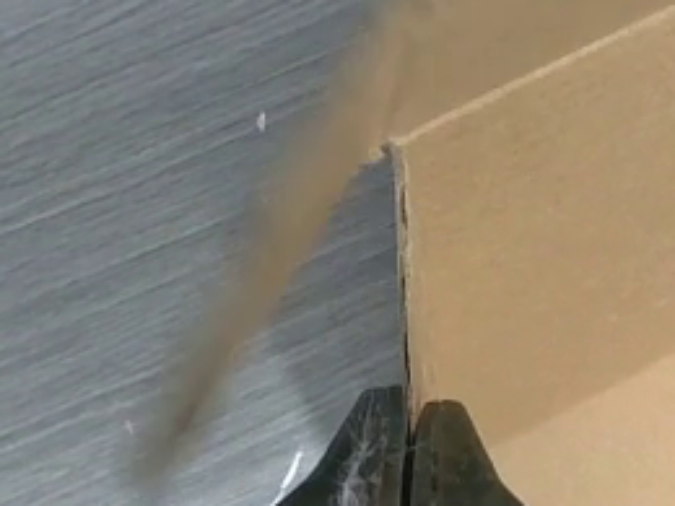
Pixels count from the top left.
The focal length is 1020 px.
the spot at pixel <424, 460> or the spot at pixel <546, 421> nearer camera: The spot at pixel <424, 460>.
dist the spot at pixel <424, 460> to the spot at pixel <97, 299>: 24.9 centimeters.
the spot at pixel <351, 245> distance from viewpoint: 35.4 centimeters.
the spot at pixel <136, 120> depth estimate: 34.9 centimeters.
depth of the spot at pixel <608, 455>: 35.0 centimeters.
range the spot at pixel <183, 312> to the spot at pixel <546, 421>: 13.0 centimeters.
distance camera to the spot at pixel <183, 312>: 34.8 centimeters.
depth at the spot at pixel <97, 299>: 34.6 centimeters.
